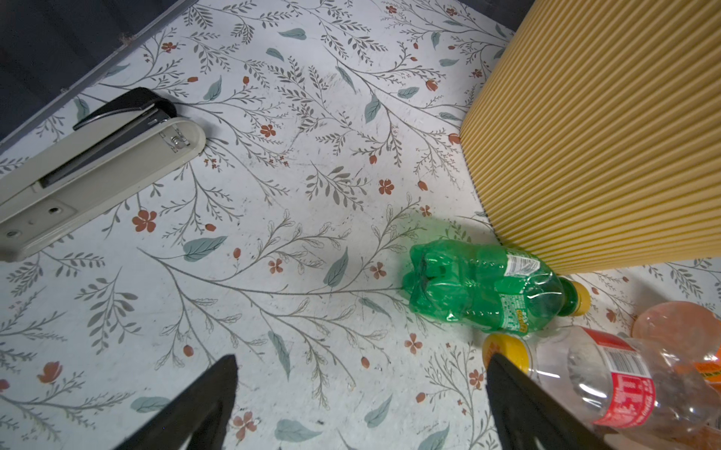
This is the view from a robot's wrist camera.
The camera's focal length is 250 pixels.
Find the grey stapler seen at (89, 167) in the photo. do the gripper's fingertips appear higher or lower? Lower.
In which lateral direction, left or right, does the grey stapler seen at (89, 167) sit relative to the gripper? Left.
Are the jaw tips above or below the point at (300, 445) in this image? Above.
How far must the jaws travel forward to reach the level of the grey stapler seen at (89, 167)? Approximately 0.116 m.
